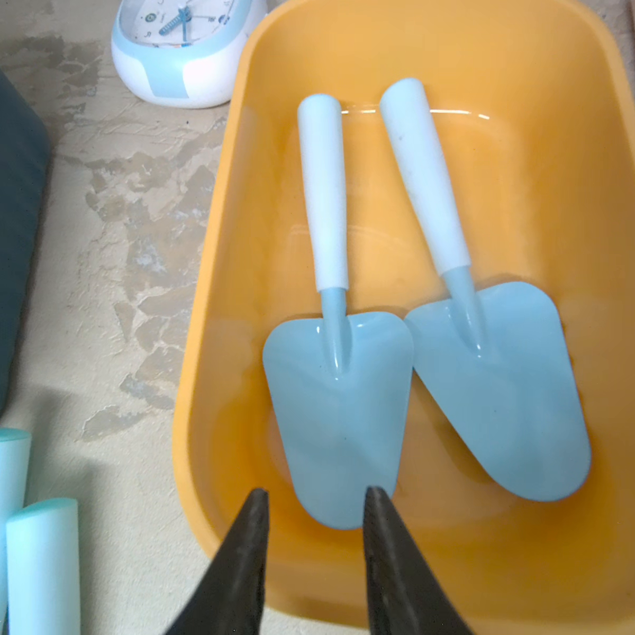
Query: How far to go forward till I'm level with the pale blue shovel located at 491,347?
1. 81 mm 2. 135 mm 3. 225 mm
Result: 1
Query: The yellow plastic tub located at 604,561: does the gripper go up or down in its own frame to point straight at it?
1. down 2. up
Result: 1
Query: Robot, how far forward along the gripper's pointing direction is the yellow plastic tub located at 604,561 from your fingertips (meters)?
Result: 0.007 m
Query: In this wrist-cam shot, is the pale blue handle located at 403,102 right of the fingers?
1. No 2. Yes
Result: 2
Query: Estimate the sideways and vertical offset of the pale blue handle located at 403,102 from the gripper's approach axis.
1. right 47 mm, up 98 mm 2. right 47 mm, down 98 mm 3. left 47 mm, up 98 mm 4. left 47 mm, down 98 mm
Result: 1
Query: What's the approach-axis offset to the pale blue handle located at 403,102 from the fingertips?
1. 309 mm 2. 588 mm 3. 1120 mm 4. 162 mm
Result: 4
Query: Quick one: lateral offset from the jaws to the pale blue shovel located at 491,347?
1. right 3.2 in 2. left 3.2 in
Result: 1
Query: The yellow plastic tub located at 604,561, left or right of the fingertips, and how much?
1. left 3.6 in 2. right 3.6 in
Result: 2
